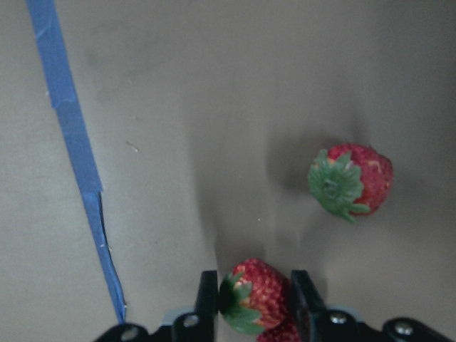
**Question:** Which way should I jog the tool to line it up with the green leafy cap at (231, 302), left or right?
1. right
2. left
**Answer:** 2

